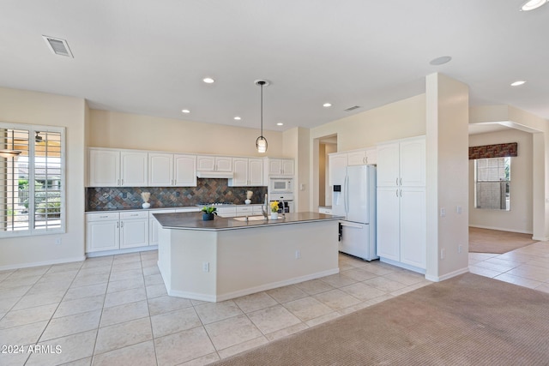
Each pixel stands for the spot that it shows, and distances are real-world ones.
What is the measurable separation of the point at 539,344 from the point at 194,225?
3.71 m

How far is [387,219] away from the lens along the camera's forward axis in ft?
15.3

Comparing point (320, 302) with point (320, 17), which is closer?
point (320, 17)

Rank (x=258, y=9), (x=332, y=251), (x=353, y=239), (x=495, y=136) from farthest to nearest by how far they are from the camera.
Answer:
(x=495, y=136), (x=353, y=239), (x=332, y=251), (x=258, y=9)

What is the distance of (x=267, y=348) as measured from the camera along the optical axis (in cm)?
231

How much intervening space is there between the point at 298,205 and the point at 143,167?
3.93m

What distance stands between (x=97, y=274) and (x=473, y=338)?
16.4 ft

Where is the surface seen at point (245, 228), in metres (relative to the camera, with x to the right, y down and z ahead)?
(-0.37, 0.59, 3.38)

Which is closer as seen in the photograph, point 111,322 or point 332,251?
point 111,322

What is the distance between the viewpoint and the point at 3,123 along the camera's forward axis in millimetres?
4258

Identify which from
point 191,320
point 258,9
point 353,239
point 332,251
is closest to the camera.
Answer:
point 258,9

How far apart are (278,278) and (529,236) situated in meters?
7.51

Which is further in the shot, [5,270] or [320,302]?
[5,270]

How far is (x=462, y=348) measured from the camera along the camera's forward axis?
91.1 inches

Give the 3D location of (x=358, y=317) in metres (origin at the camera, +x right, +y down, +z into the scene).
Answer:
(0.91, 1.46, 2.83)

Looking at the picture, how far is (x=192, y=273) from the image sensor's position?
3305 millimetres

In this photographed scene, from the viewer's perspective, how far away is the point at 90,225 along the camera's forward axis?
4980 mm

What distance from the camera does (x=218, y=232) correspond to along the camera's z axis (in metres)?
3.23

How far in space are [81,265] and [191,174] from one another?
2707mm

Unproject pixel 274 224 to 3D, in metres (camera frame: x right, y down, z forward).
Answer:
(0.01, 0.56, 3.56)

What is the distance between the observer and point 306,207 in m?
7.29

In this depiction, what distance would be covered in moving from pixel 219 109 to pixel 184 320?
403cm

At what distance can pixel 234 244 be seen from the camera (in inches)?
132
